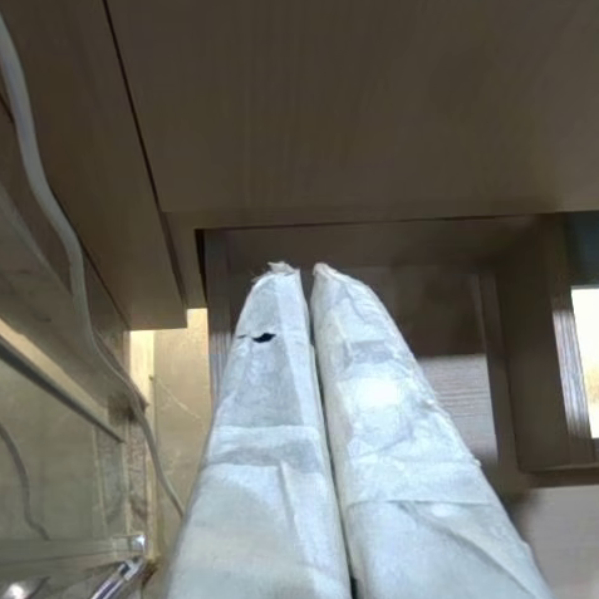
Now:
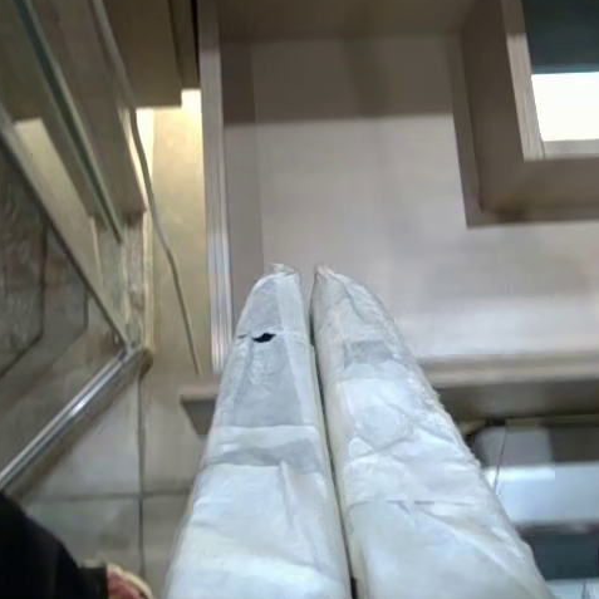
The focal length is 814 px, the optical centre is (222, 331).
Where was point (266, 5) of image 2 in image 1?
[285, 246]
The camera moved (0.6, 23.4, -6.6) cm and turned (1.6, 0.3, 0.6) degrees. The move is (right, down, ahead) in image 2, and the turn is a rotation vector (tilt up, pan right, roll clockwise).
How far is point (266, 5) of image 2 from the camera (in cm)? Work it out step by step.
In image 1: (285, 246)
Lens distortion: small
Without the rotation = (285, 246) rotated by (-1.6, -0.3, -0.6) degrees = (280, 268)
Disparity in y = 268 - 5 = 263 px
Pixels from centre = 268 - 331 = -63 px
Depth = (focal length * move down - pixels from centre * move ahead) / disparity = (814 * 23.4 - (-63) * (-6.6)) / 263 = (19047.6 - 415.8) / 263 = 18631.8 / 263 = 70.8 cm
